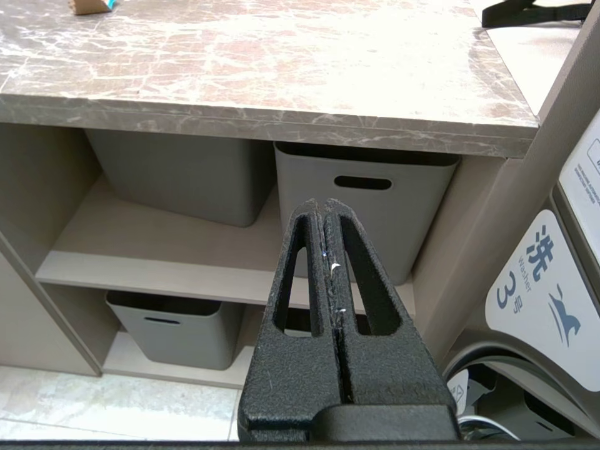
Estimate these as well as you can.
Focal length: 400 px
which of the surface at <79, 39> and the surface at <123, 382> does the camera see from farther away the surface at <123, 382>
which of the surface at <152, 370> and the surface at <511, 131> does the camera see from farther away the surface at <152, 370>
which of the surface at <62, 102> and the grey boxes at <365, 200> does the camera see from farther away the grey boxes at <365, 200>
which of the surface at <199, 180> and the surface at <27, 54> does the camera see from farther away the surface at <199, 180>
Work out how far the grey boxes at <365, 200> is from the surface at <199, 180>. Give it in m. about 0.35 metres
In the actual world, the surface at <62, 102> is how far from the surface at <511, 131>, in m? about 0.46 metres
